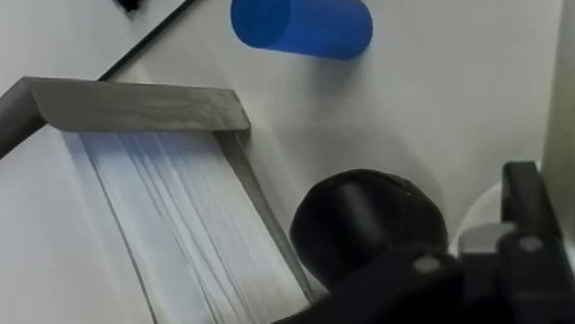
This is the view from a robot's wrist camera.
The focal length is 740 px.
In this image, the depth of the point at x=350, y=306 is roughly 11.1 cm.
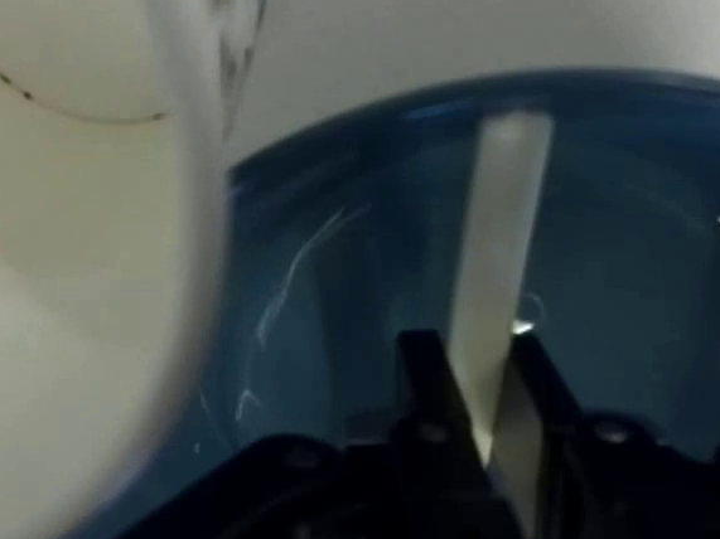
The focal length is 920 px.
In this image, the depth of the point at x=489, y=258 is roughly 15.9 cm.
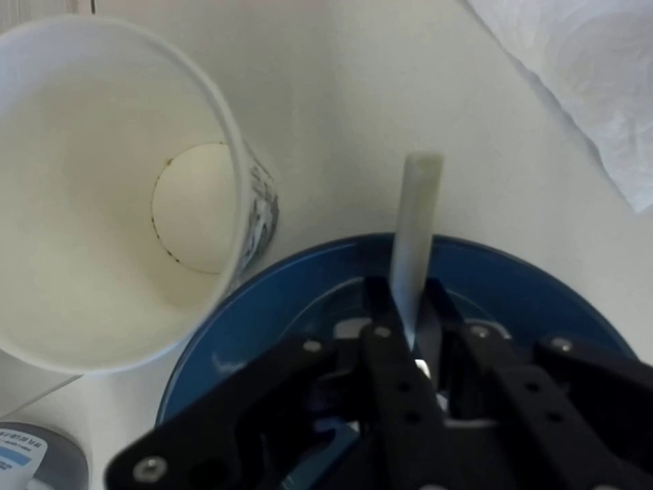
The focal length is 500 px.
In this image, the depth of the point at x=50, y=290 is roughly 15.3 cm.
